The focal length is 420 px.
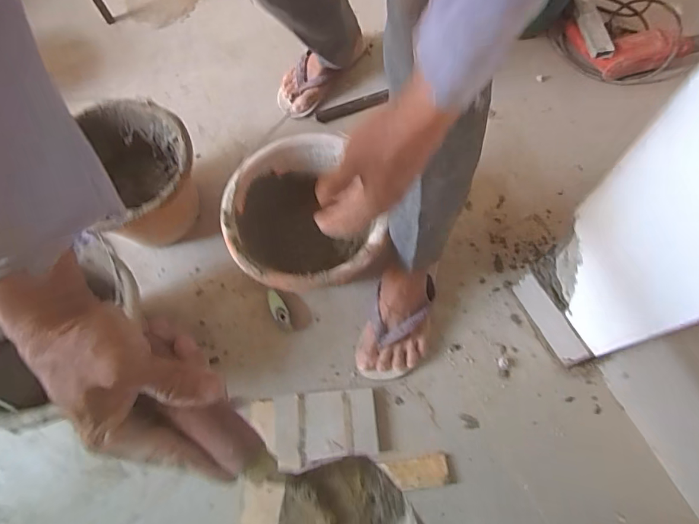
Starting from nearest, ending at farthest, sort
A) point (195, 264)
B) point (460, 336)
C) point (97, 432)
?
point (97, 432) → point (460, 336) → point (195, 264)

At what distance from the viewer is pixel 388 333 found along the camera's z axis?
667 millimetres

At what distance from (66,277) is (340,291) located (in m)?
0.501

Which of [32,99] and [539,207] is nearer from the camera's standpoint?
[32,99]

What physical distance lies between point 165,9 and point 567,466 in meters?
1.284

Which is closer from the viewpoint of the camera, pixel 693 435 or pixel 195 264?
pixel 693 435

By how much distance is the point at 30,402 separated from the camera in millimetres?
576

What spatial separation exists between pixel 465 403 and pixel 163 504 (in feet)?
1.563

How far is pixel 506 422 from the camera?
0.645 m

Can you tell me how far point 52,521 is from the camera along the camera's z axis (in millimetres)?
624

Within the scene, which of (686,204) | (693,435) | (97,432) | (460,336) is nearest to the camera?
(97,432)

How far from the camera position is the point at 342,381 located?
68.2 cm

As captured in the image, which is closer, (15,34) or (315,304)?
(15,34)

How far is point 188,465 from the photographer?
0.258m

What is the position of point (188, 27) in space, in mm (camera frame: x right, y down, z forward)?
(-390, -567, 1024)

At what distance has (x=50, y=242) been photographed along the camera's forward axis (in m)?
0.259

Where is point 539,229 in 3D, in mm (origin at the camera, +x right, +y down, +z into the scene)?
(341, -59, 762)

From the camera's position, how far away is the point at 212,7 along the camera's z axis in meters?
1.046

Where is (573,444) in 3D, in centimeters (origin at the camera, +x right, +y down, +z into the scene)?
(33.3, 27.2, 63.0)

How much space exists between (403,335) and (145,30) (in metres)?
0.974

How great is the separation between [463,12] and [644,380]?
54.7cm

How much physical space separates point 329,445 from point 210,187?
51.4 cm

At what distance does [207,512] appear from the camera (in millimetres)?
613
